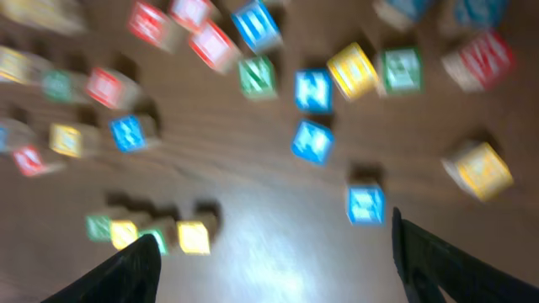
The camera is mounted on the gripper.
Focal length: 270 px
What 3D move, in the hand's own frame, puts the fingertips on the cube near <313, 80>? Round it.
Right by 0.04 m, up by 0.03 m, forward by 0.17 m
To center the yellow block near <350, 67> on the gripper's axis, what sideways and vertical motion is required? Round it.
Right by 0.07 m, up by 0.04 m
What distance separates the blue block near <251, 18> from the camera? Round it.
0.24 m
